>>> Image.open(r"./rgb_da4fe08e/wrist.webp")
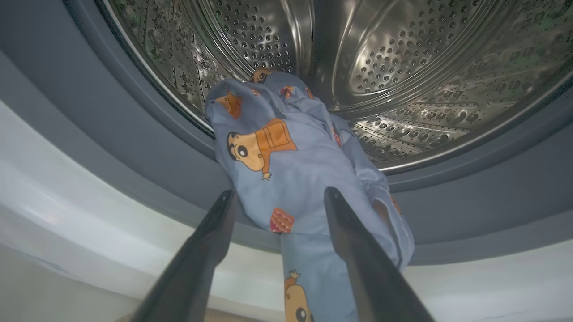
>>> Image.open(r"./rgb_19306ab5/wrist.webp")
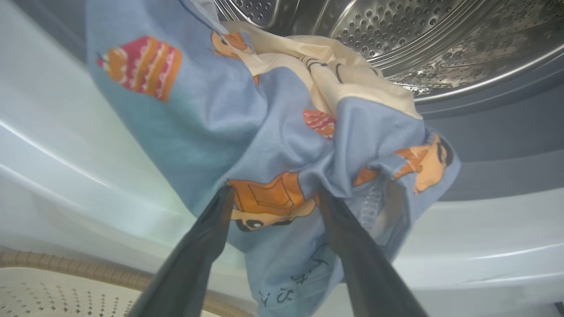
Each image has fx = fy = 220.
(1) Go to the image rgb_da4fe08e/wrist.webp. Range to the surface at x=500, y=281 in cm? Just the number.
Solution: 13.2
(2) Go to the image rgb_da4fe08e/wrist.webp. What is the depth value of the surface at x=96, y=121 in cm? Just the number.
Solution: 14.3
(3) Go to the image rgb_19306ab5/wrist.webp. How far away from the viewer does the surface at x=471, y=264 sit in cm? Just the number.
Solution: 11.9
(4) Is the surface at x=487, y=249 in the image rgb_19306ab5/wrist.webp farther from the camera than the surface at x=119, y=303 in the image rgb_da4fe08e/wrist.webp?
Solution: No
